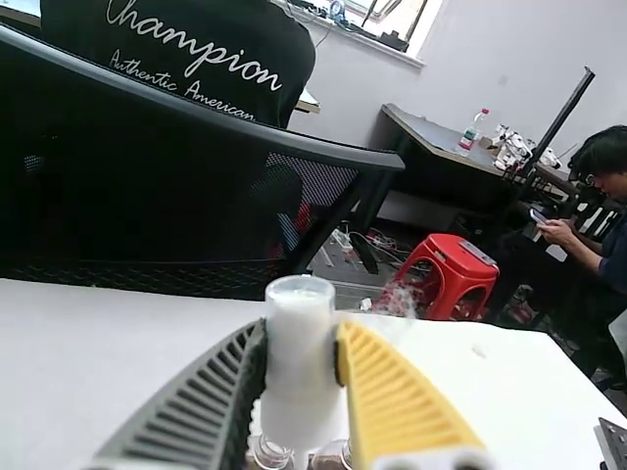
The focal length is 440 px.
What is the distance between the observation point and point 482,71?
224.6 cm

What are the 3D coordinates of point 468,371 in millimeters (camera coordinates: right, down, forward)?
(170, 151, 495)

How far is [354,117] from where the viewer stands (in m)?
2.239

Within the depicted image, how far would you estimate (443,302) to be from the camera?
1.599 meters

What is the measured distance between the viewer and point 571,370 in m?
0.552

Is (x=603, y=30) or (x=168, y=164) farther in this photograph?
(x=603, y=30)

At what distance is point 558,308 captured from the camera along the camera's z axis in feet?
4.477

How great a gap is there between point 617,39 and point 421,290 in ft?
5.722

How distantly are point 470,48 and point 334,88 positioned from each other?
0.699 m

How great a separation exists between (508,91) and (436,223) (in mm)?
776

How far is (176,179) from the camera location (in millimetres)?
532

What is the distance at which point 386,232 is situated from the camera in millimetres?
2349

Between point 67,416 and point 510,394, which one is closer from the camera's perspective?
point 67,416

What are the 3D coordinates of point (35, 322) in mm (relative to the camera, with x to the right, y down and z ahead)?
(-246, 76, 390)

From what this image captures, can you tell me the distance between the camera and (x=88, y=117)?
472mm

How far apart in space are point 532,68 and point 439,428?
8.527ft

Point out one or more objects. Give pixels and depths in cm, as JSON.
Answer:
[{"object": "red stool", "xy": [446, 274], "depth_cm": 158.7}, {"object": "black chair", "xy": [196, 186], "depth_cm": 54.0}]

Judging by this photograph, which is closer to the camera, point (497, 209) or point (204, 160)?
point (204, 160)
